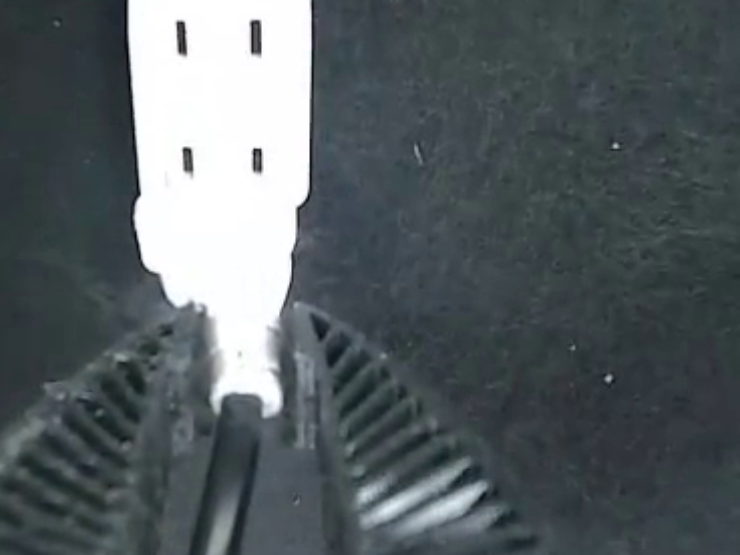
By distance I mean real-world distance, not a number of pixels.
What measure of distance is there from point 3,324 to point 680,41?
0.139 meters

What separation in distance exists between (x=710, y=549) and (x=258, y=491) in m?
0.103

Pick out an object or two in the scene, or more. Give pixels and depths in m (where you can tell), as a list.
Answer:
- white outlet socket (222, 45): 0.134 m
- black cord (212, 551)
- white plug (226, 294)

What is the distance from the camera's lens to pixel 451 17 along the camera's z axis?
0.157 meters

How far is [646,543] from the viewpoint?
217 mm

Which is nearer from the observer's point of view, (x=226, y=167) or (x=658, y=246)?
(x=226, y=167)

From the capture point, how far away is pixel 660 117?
16.9 centimetres

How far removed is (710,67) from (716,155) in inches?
0.67

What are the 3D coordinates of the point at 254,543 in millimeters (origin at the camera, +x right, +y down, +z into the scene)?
(-26, 60, 211)

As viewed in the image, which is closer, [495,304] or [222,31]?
[222,31]

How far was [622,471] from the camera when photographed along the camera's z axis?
206 millimetres

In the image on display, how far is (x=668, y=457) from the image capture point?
205 millimetres

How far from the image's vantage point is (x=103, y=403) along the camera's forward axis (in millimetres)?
106

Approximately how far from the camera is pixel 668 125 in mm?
170

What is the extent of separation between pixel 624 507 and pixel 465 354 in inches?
2.14

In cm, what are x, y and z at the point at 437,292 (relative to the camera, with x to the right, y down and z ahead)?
(1.3, 0.3, 18.3)

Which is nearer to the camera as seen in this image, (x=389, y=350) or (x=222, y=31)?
(x=222, y=31)

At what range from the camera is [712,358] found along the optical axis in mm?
194
